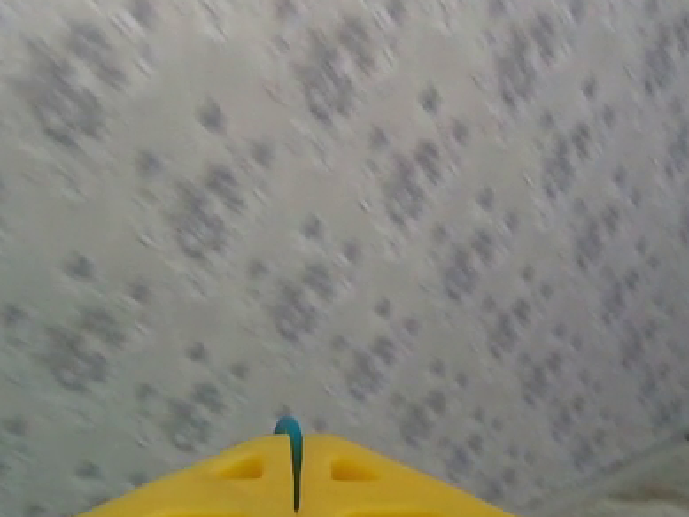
Pixel 447,415 appears at a camera distance of 51.9 cm.
Measured from the camera, pixel 54,213 is 27.4 cm away.
Between pixel 7,321 and pixel 289,408, the more distant from the lens is pixel 289,408.
The Euclidean distance from pixel 289,408 to pixel 186,29 measures 24.0 cm.
Pixel 526,383 sits 55.4 cm from the camera.
Pixel 186,29 has a depth from the camera of 26.1 cm.
